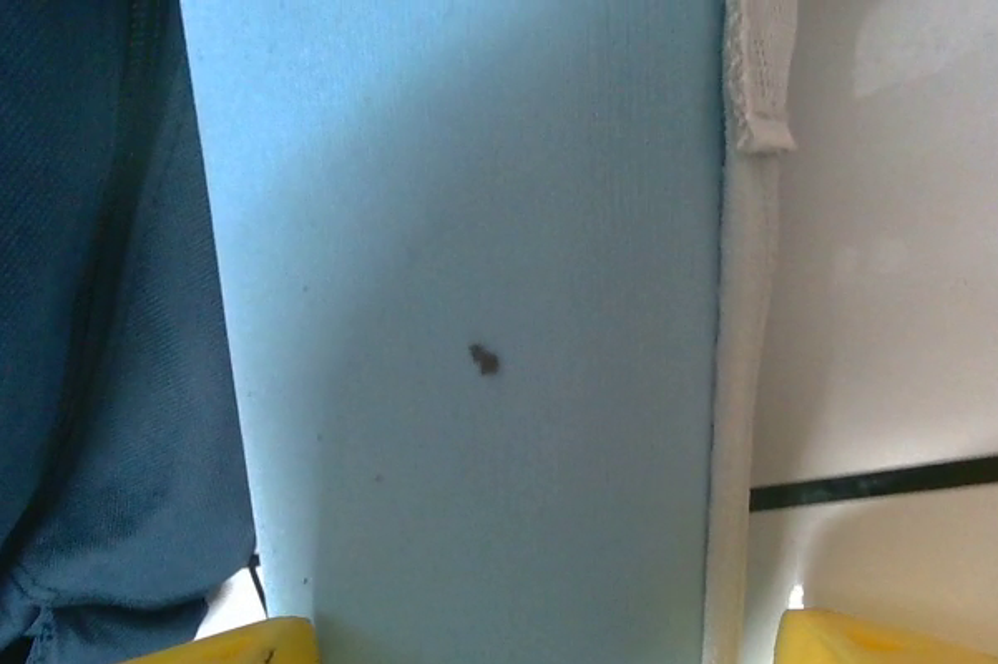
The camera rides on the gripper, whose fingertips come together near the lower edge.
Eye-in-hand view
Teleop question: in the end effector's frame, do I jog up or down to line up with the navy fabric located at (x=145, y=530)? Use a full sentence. To aim directly at the navy fabric located at (x=145, y=530), the end effector must shift, in its own frame, down.
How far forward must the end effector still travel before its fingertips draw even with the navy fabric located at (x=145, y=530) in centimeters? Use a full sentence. The fingertips would draw even with the navy fabric located at (x=145, y=530) after a forward move of 5.8 cm.
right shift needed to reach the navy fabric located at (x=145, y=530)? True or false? false
